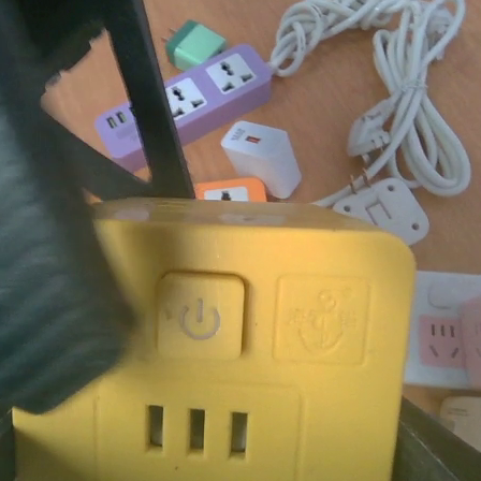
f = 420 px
how wide would u say the green charger seen at (x=195, y=43) is
a. 28 millimetres b. 45 millimetres
b
What is the longest measurement of the small white charger seen at (x=260, y=152)?
a. 69 millimetres b. 142 millimetres
a
Distance of the green charger seen at (x=195, y=43) relative to the small white charger seen at (x=260, y=152)?
a. 151 millimetres b. 320 millimetres c. 681 millimetres
a
The small white charger seen at (x=260, y=152) — how wide is it in reality?
a. 71 millimetres b. 41 millimetres
b
Estimate depth: the small white charger seen at (x=260, y=152).
a. 310 millimetres b. 759 millimetres c. 485 millimetres d. 198 millimetres
a
